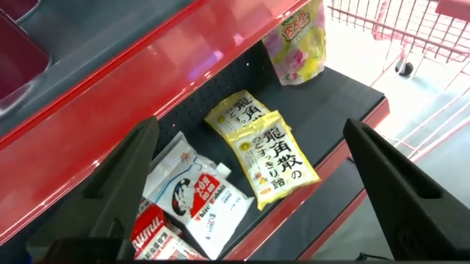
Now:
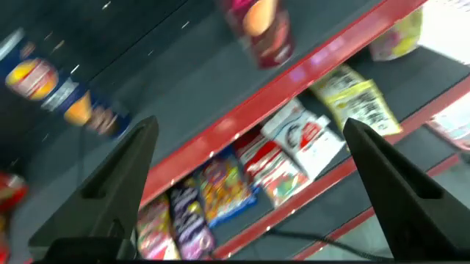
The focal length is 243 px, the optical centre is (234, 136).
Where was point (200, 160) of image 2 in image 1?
out of view
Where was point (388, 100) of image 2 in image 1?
[298, 137]
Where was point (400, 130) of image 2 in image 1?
[317, 176]
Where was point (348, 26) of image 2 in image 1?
[168, 18]
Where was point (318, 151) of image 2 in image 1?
[217, 216]
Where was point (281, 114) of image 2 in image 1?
[165, 164]
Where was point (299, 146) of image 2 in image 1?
[192, 211]
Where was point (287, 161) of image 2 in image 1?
[173, 239]
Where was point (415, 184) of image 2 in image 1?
on the gripper
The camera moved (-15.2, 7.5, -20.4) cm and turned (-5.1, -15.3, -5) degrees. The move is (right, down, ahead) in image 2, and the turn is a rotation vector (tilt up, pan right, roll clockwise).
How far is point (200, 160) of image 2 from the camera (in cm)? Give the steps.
In image 1: out of view, so can't triangulate
Depth by eye ≈ 37.7 cm
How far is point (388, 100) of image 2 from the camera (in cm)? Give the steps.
In image 1: (298, 137)
Lens distortion: small
Without the rotation = (298, 137) rotated by (5.1, 15.3, 5) degrees = (375, 123)
Parallax in y = 123 − 100 = 23 px
Pixels from centre = 123 − 136 = -13 px
Depth = (focal length × move down − pixels from centre × move ahead) / parallax = (243 × 7.5 − (-13) × (-20.4)) / 23 = (1822.5 − 265.2) / 23 = 1557.3 / 23 = 67.7 cm
